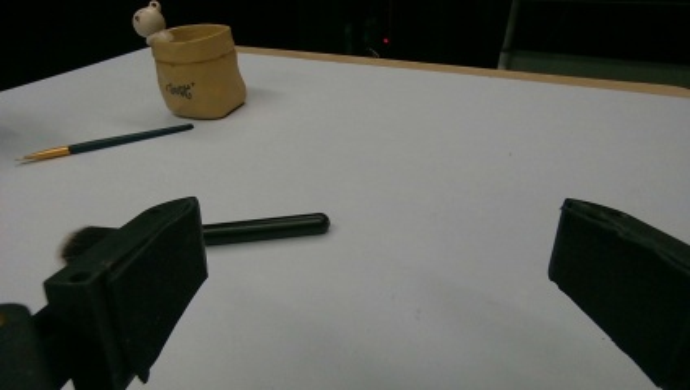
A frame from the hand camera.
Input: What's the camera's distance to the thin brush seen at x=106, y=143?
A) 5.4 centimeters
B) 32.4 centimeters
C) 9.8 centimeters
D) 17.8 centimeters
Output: B
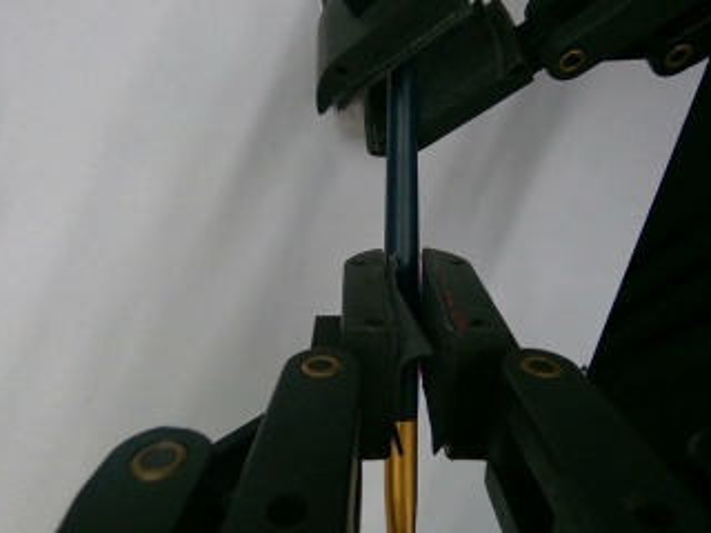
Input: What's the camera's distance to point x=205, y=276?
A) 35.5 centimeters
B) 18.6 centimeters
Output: B
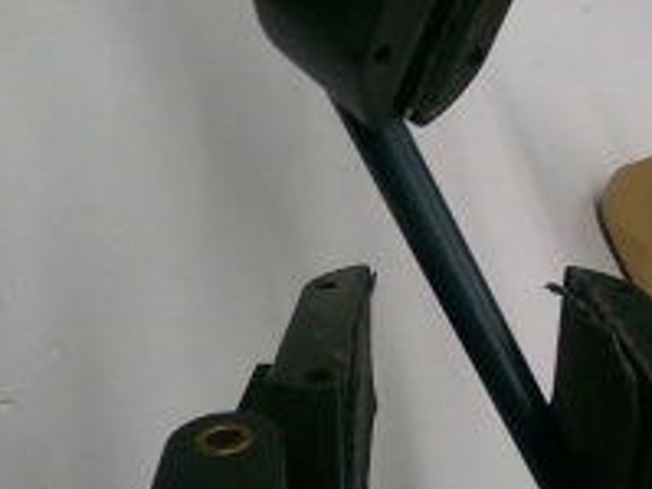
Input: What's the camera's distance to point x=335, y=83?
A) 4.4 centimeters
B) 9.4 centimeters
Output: B
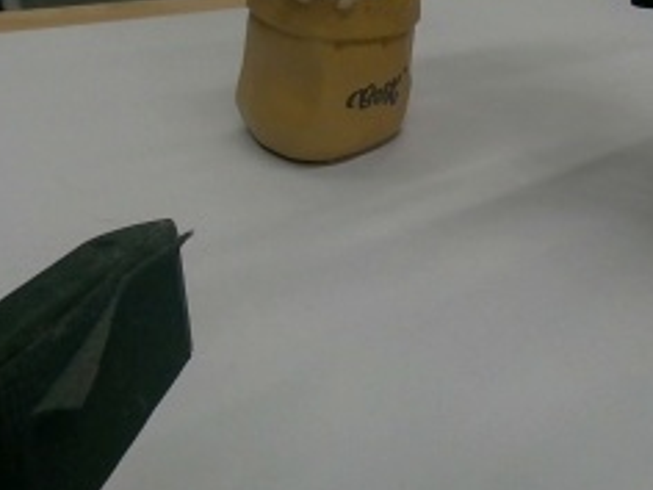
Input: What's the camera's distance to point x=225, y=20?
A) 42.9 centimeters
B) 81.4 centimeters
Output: A
